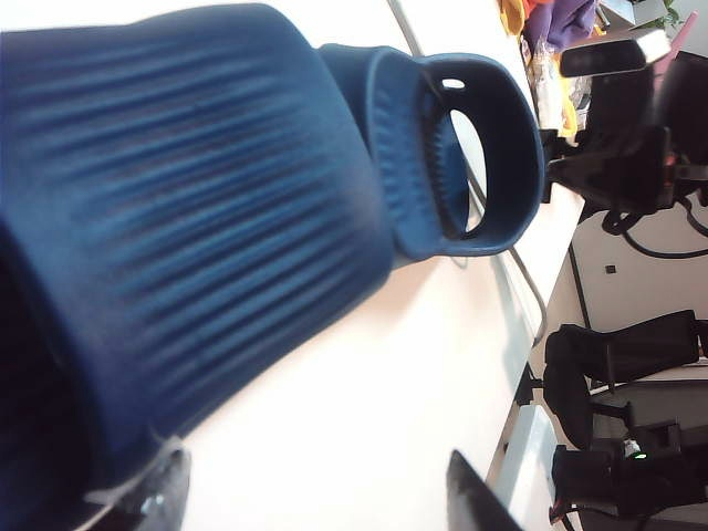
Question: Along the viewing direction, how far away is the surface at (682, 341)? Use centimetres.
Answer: 240.7 centimetres.

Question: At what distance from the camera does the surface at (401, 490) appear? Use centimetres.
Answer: 29.1 centimetres.

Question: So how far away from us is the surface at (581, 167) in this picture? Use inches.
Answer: 14.0 inches.

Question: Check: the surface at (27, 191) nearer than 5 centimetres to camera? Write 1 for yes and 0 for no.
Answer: 0

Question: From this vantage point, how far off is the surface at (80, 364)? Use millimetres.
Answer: 94 millimetres.

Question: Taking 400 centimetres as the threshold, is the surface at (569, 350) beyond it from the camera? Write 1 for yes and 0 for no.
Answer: 0

